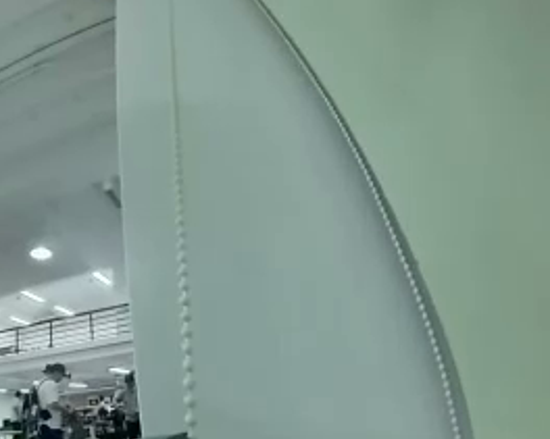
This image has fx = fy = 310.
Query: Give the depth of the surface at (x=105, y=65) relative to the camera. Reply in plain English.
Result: The surface at (x=105, y=65) has a depth from the camera of 1.408 m.
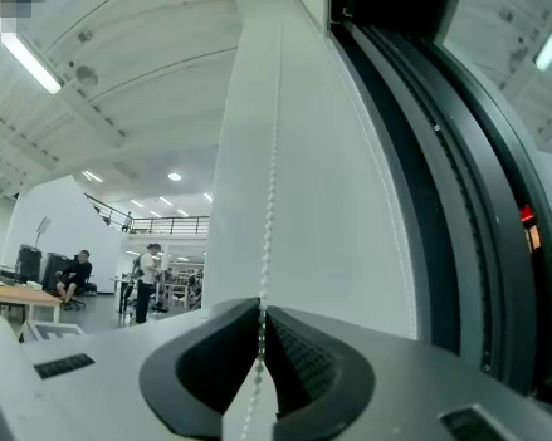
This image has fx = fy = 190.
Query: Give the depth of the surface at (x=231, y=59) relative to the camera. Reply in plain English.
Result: The surface at (x=231, y=59) has a depth from the camera of 1.113 m.
